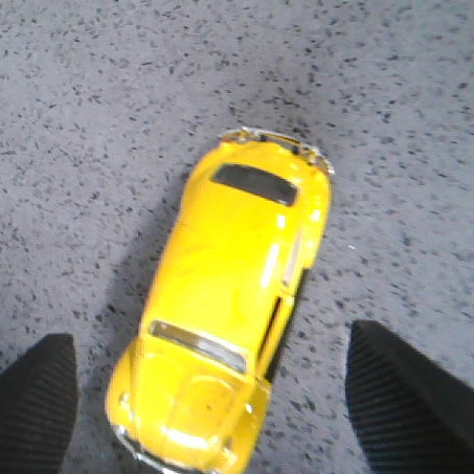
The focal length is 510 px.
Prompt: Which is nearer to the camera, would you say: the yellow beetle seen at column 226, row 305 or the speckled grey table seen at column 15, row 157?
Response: The yellow beetle

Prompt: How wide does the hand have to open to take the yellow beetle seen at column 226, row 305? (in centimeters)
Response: 4.3 cm

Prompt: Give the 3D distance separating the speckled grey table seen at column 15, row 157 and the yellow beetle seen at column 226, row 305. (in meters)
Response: 0.116 m

